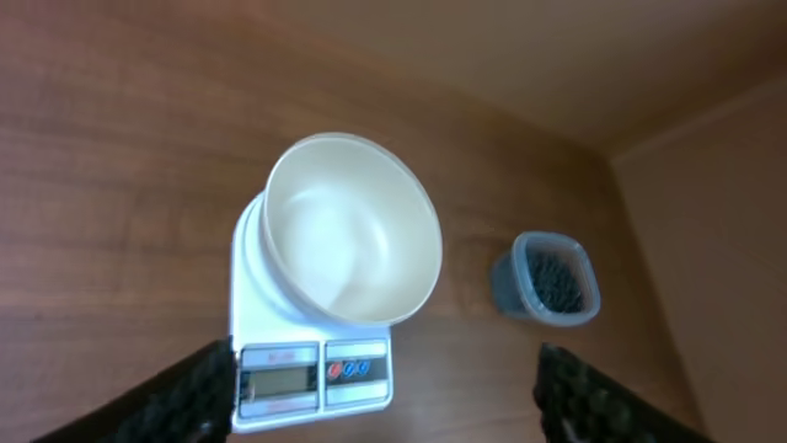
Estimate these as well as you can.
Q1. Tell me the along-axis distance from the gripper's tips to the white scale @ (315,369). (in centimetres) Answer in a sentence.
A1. The gripper's remaining advance to be level with the white scale @ (315,369) is 18.3 centimetres.

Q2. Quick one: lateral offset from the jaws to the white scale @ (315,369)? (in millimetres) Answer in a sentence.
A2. Compared with the fingertips, the white scale @ (315,369) sits off to the side by 68 millimetres to the left.

